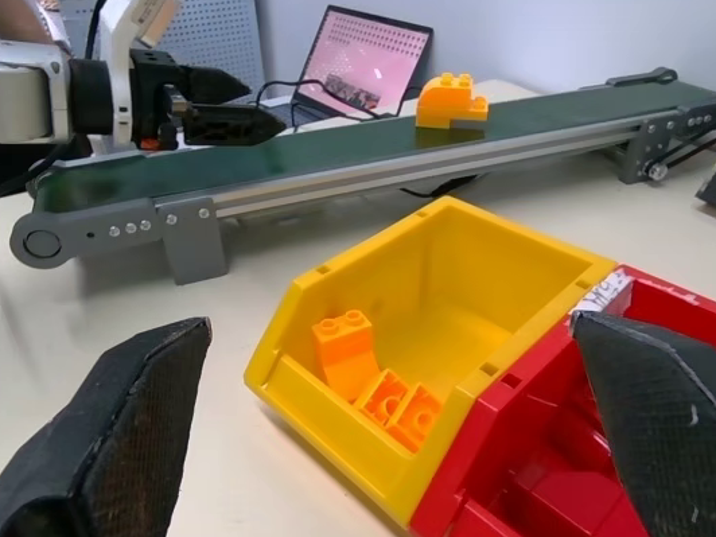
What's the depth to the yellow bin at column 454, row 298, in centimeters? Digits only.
37.1

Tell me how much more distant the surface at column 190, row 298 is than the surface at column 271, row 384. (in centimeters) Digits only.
11.7

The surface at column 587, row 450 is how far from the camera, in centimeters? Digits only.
26.2

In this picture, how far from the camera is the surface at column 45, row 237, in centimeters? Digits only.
35.1

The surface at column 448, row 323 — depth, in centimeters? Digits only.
36.4

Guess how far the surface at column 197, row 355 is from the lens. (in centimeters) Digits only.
9.4

